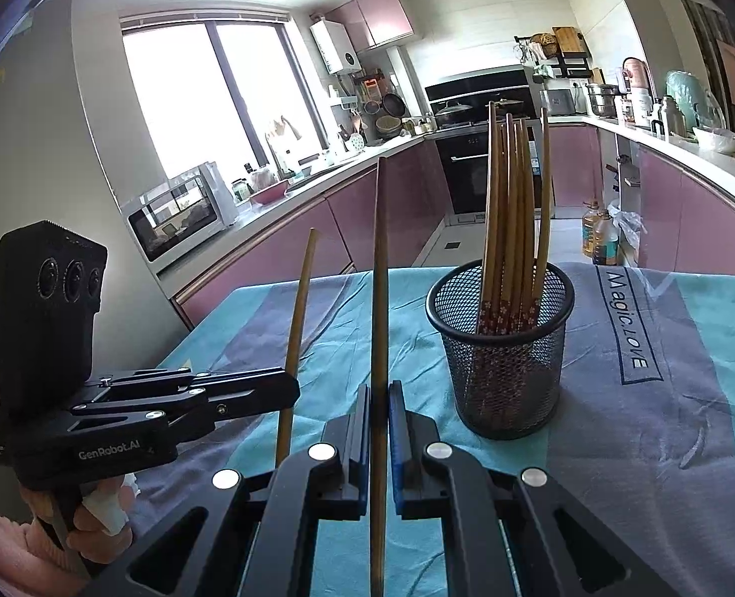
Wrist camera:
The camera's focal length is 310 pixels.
Of the surface at [335, 572] and the surface at [354, 236], which lies nearer to the camera? Use a full sentence.

Between the surface at [335, 572] and the surface at [354, 236], the lens is nearest to the surface at [335, 572].

Tell me the distance from the viewpoint to the surface at [238, 357]. A rough figure will do. Use a full sentence.

The distance between the camera and the surface at [238, 357] comes out to 0.4 m.

Would the surface at [472, 192] be farther from the viewpoint than the surface at [589, 238]?

yes

Depth of the surface at [585, 383] from the viewer? A rough figure will do. Use a full sentence.

From the viewpoint of this photo, the surface at [585, 383] is 0.2 m away.

How far is the surface at [567, 254] from where the picture was taken? A rough figure will do. Use a full sentence.

From the lens, the surface at [567, 254] is about 1.6 m away.

I'm wondering how far the surface at [238, 357] is from the surface at [585, 383]. A rough figure will do. Use a full sentence.

A string stretched from the surface at [585, 383] to the surface at [238, 357] would measure 0.4 m.

Could you tell me how far apart the surface at [335, 572] and the surface at [567, 254] really are? A rough figure will do. Use a full sentence.

Measured point to point, the surface at [335, 572] and the surface at [567, 254] are 1.9 m apart.

